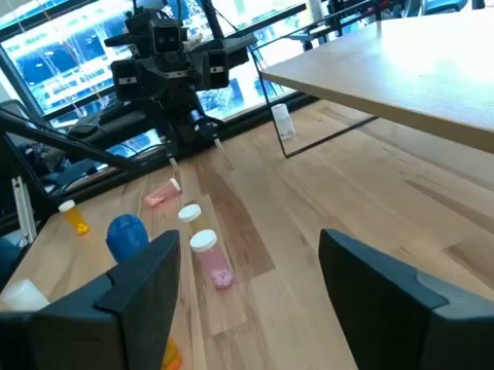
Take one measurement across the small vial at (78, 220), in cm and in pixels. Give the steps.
Real span: about 6.4 cm
Opposite edges: (64, 203), (87, 232)
Span in pixels = sqrt((87 - 64)^2 + (232 - 203)^2) = 37 px
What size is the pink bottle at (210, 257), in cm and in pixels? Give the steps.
Real span: about 6.6 cm
Opposite edges: (199, 231), (224, 288)
Span in pixels = sqrt((224 - 199)^2 + (288 - 231)^2) = 62 px
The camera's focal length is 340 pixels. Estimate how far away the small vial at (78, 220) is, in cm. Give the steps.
Distance = focal length * real span / span in pixels = 340 * 6.4 / 37 = 58.8 cm
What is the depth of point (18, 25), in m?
3.146
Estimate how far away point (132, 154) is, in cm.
82.9
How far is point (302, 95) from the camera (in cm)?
76.5
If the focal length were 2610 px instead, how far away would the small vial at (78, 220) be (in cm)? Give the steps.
Distance = focal length * real span / span in pixels = 2610 * 6.4 / 37 = 451.5 cm
